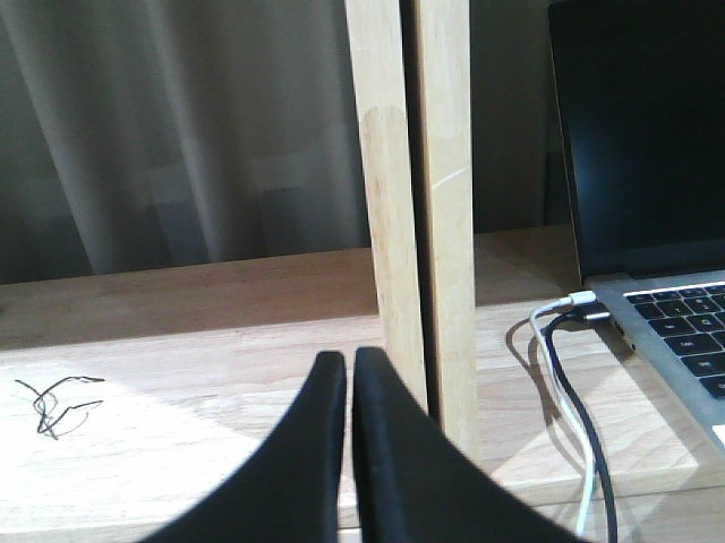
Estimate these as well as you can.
From the viewpoint of this photo, the spot at pixel (120, 71) is 572 millimetres away.
The direct distance between the spot at pixel (231, 203) and the spot at pixel (57, 387) works out to 277 millimetres.
The Euclidean distance from the spot at pixel (66, 286) to the spot at pixel (497, 302) measures 418 millimetres.
Of the spot at pixel (57, 387) and the spot at pixel (253, 442), the one in front from the camera's view is the spot at pixel (253, 442).
Measured point to point, the spot at pixel (120, 71) and the spot at pixel (253, 442) are 411 millimetres apart.
Compared with the spot at pixel (497, 302), the spot at pixel (66, 286) is farther from the lens by 120 millimetres.
The range from the camera to the spot at pixel (75, 518) is 308 millimetres.
